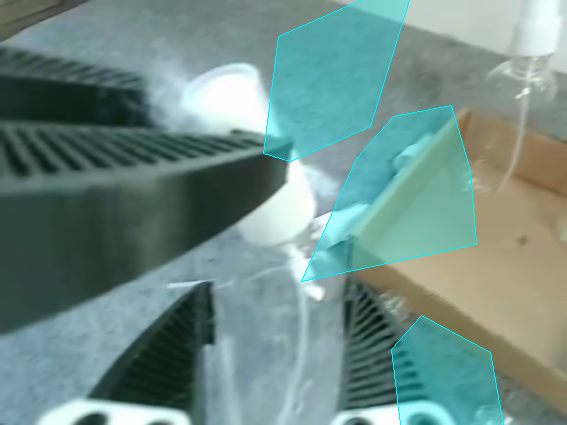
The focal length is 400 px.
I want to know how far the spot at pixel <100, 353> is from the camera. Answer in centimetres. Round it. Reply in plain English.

Looking through the camera, the spot at pixel <100, 353> is about 26 cm away.

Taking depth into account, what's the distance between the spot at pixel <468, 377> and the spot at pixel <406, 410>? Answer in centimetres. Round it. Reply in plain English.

Between the spot at pixel <468, 377> and the spot at pixel <406, 410>, the distance is 18 cm.

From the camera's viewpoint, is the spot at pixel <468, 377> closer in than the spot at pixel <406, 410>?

no

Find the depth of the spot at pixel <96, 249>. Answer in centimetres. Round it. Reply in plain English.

Judging by eye, the spot at pixel <96, 249> is 6 cm from the camera.

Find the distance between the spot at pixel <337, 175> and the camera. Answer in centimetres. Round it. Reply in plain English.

The depth at the spot at pixel <337, 175> is 34 cm.

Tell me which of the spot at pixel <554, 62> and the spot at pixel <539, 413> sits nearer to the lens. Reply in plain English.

In the depth comparison of the spot at pixel <554, 62> and the spot at pixel <539, 413>, the closer one is the spot at pixel <539, 413>.

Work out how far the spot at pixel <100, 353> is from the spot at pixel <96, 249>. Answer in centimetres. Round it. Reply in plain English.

The real-world distance between the spot at pixel <100, 353> and the spot at pixel <96, 249> is approximately 23 cm.

